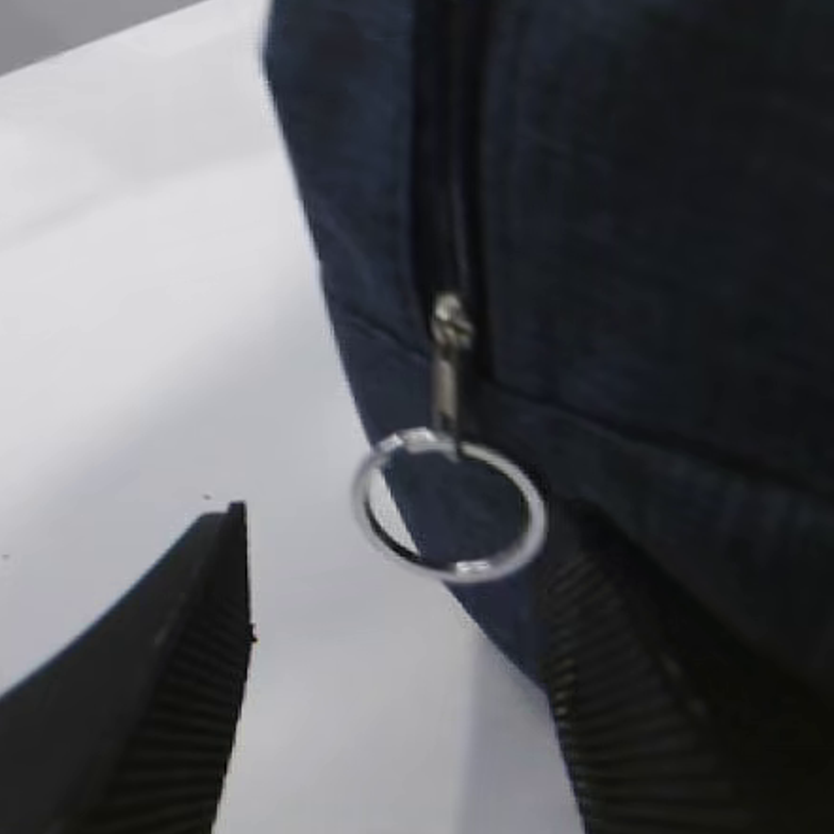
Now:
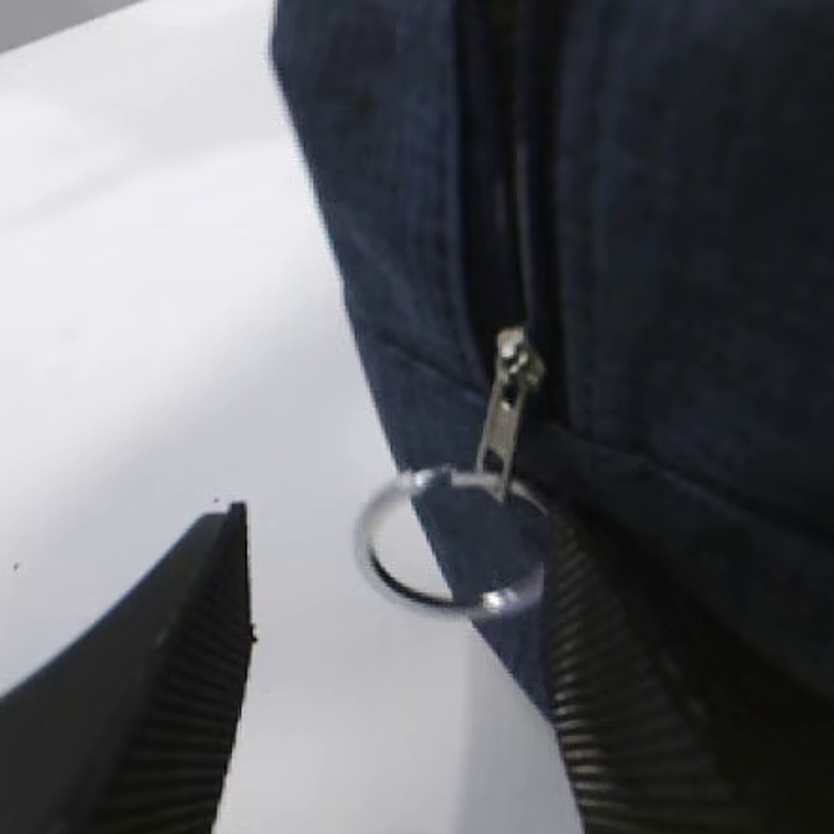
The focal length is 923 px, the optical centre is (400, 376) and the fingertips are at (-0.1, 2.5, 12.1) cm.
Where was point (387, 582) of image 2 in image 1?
[385, 540]
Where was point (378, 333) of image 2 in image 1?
[346, 304]
